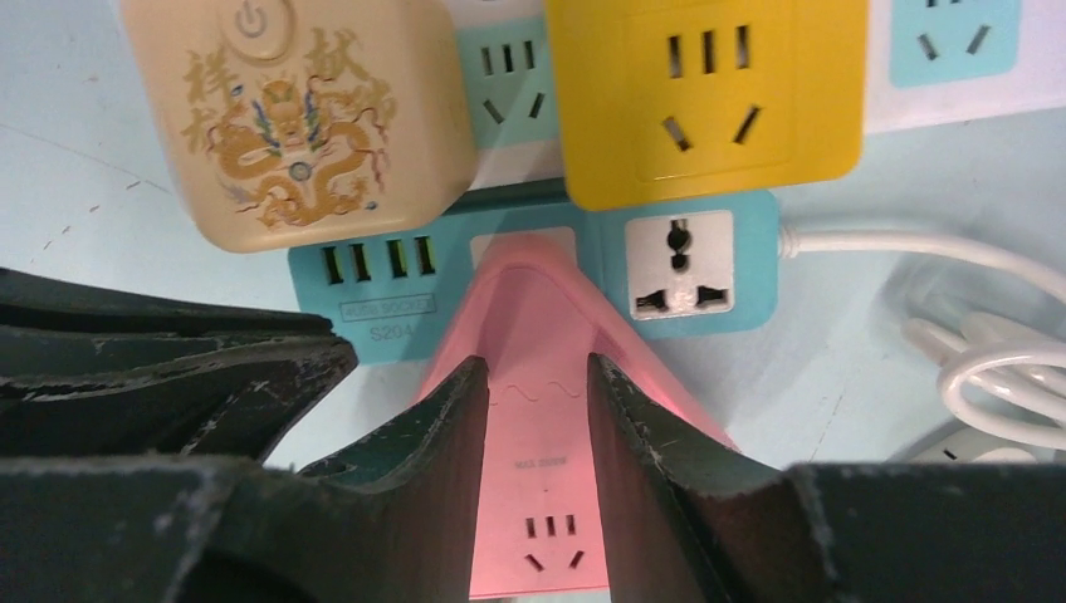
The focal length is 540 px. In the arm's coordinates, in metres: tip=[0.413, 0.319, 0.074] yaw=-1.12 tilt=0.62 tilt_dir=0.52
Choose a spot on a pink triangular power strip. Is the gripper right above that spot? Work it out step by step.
Pink triangular power strip: pixel (538, 319)
Where the gripper would land: (536, 359)
Error right in the picture ≈ 0.001 m
Error up in the picture ≈ 0.011 m
Picture right, in the arm's axes = (cos(yaw), sin(yaw)) = (cos(-1.12), sin(-1.12)) = (0.436, -0.900)
Picture up, in the arm's axes = (-sin(yaw), cos(yaw)) = (0.900, 0.436)
Move = error right * picture right + error up * picture up = 0.001 * (0.436, -0.900) + 0.011 * (0.900, 0.436) = (0.010, 0.004) m
Target = tip + move = (0.413, 0.319) + (0.010, 0.004) = (0.423, 0.323) m
Length of the move = sqrt(0.010^2 + 0.004^2) = 0.011 m
Lined up (within 0.02 m)? 0.011 < 0.02, so yes
